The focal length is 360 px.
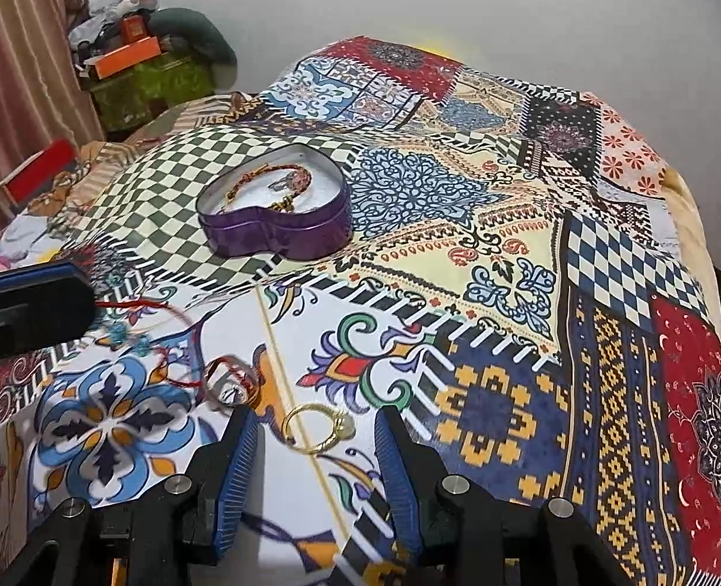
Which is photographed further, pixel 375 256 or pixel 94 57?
pixel 94 57

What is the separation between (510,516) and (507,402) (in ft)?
0.219

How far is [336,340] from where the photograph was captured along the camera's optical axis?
0.484 feet

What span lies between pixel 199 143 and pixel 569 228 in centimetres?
32.6

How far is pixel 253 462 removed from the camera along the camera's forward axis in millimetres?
102

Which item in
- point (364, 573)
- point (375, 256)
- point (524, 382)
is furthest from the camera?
point (375, 256)

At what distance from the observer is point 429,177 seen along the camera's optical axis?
0.275 meters

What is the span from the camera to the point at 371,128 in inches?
17.53

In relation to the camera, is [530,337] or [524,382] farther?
[530,337]

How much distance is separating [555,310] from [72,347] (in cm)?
27.5

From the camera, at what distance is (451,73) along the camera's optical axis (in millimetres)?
586

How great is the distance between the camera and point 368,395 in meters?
0.130

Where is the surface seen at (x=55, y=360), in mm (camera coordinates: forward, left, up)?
(151, 175, -35)

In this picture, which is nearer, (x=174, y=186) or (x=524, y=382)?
(x=524, y=382)

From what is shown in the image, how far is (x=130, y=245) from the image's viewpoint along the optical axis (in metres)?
0.223

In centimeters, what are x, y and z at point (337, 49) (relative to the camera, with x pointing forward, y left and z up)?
(56.7, 2.5, 45.9)

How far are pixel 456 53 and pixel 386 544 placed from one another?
146.4cm

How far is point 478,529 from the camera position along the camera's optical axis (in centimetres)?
6.0

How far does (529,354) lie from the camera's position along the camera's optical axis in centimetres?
14.8

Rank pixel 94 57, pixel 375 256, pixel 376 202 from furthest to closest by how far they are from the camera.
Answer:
1. pixel 94 57
2. pixel 376 202
3. pixel 375 256

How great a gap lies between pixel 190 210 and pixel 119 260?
0.073 metres

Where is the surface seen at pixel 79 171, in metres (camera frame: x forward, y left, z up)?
(0.720, 0.736, 0.357)

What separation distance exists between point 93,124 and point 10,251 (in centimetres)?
117.2
